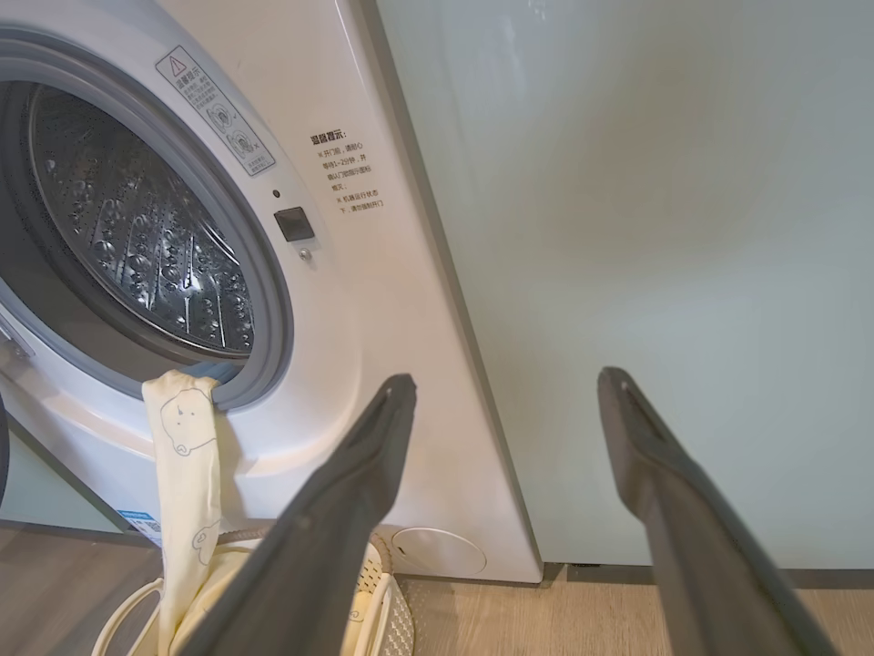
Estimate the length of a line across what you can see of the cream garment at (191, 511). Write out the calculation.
True size ≈ 6.6 cm
Edges: (161, 513), (220, 511)
Size in the image = √((220 - 161)² + (513 - 511)²) = 59 px
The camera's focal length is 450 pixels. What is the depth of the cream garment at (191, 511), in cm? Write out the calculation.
Distance = focal length × true size / size in the image = 450 × 6.6 / 59 = 50.3 cm
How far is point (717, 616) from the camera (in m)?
0.059
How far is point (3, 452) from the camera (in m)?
0.465
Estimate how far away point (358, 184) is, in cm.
27.3
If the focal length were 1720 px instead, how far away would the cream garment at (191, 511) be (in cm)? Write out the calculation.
Distance = focal length × true size / size in the image = 1720 × 6.6 / 59 = 192.4 cm
